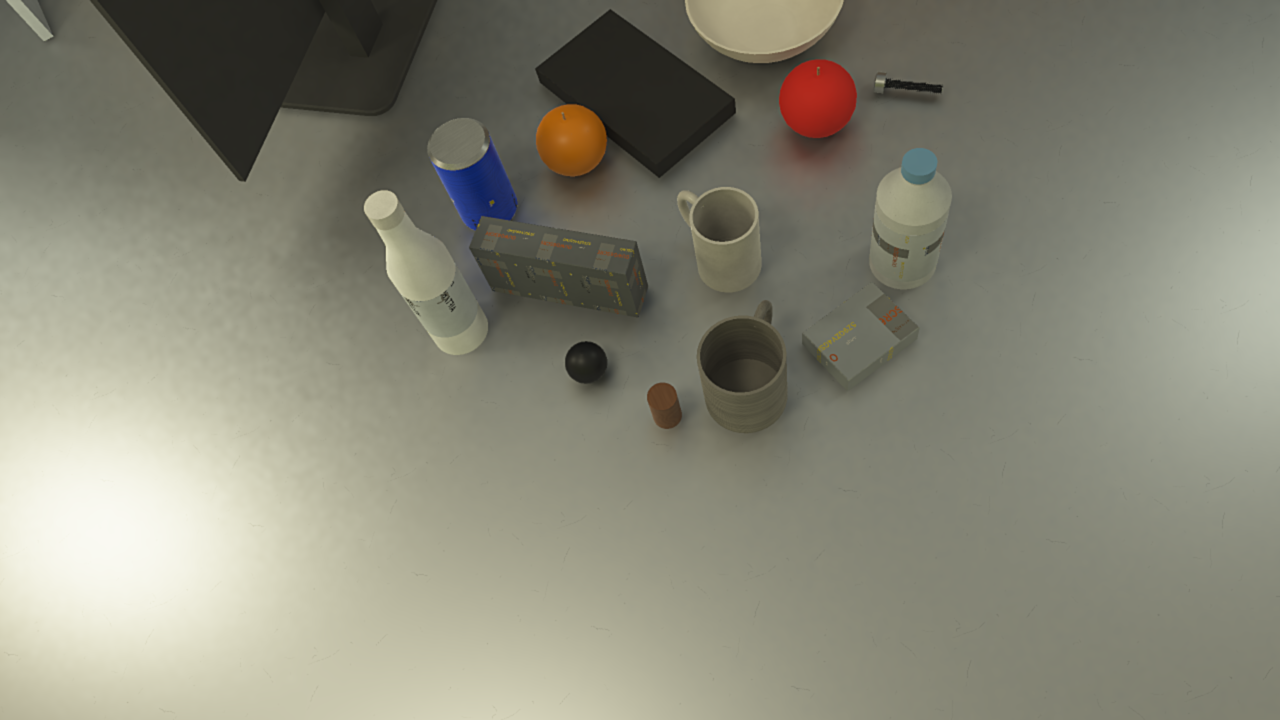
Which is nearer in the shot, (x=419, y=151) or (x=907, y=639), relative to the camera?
(x=907, y=639)

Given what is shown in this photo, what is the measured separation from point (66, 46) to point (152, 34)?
0.55 metres

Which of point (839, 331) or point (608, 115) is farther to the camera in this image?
point (608, 115)

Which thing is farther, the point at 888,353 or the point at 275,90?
the point at 275,90

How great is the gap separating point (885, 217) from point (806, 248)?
0.451 ft

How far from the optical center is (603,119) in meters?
1.14

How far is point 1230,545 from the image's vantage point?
2.846 ft

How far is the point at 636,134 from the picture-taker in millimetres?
1123

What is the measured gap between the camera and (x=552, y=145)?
42.80 inches

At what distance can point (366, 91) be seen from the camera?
1231mm

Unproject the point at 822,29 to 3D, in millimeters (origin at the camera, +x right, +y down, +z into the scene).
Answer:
(201, -364, 1112)

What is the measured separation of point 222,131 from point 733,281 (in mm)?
553

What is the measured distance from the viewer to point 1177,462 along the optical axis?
0.91 metres

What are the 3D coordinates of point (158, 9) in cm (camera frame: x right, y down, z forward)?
(-44.7, -32.5, 93.7)

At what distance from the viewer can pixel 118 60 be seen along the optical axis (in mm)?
1332

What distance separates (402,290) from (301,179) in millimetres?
342

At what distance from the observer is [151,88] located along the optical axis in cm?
130.0

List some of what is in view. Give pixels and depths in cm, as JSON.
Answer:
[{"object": "can", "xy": [472, 171], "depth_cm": 102.7}, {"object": "mug", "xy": [724, 224], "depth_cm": 104.8}]
